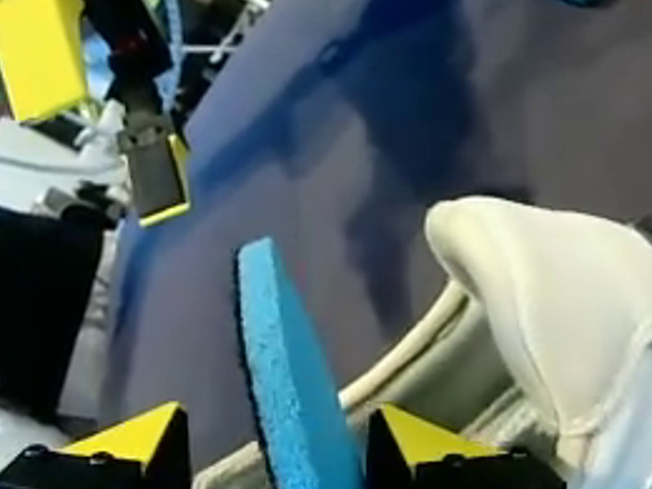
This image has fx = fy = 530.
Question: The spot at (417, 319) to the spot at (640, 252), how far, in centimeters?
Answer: Approximately 17.3 cm

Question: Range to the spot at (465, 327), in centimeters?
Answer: Approximately 12.9 cm

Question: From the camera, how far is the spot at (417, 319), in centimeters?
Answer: Approximately 26.0 cm

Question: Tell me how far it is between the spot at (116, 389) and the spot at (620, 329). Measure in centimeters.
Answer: Approximately 62.3 cm

